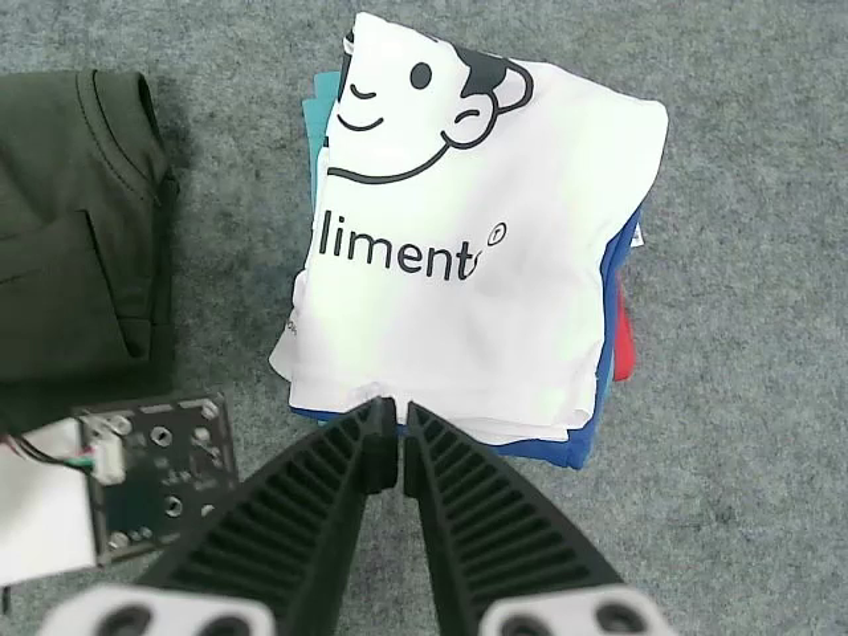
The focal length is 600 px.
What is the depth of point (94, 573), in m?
0.267
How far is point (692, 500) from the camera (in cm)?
33.3
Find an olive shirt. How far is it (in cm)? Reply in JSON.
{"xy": [73, 224], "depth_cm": 27.2}
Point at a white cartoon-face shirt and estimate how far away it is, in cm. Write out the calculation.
Pixel: (464, 240)
Opposite edges: (313, 210), (619, 270)
Size in pixels = √((619 - 313)² + (270 - 210)²) = 312 px
Physical size ≈ 13.6 cm
Depth = focal length · physical size / size in pixels = 600 · 13.6 / 312 = 26.2 cm
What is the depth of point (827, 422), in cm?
36.3
